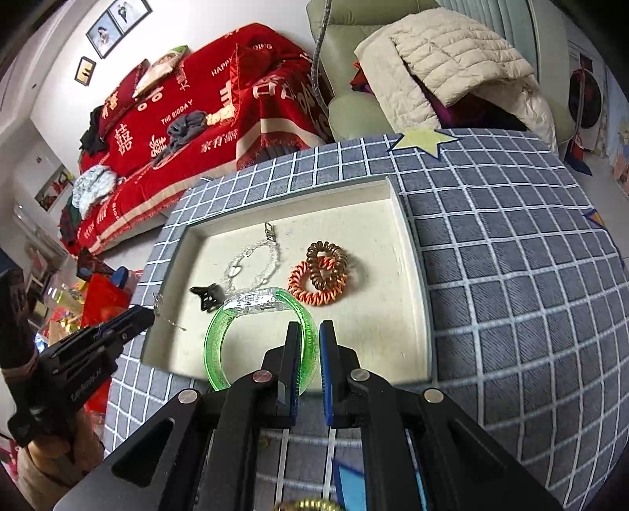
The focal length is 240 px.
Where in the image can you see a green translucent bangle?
(220, 342)

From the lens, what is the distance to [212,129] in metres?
1.04

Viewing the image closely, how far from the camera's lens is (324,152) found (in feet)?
1.21

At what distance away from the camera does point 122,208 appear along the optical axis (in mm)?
1210

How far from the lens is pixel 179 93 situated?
112.5 cm

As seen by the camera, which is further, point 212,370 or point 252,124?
point 252,124

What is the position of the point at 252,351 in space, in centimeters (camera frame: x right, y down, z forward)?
(-5.3, 7.9, 21.9)

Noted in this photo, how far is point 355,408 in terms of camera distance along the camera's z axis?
0.214ft

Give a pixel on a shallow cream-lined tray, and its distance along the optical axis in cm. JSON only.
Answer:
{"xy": [416, 298], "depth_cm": 18.4}

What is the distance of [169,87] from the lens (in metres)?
1.09

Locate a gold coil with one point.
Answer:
(307,505)

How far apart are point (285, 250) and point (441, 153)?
10.50 inches

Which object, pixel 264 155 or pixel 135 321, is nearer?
pixel 135 321

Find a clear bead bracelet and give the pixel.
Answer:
[256,259]

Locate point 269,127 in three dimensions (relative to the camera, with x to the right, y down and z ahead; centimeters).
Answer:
(-14.0, -51.2, 76.0)

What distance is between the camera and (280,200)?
28.6 centimetres

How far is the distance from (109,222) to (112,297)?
4.274 feet

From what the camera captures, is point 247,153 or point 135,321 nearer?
point 135,321

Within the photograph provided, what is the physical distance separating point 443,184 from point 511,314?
0.18 meters

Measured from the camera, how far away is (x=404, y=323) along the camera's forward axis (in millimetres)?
188

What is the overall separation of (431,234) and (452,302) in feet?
0.26
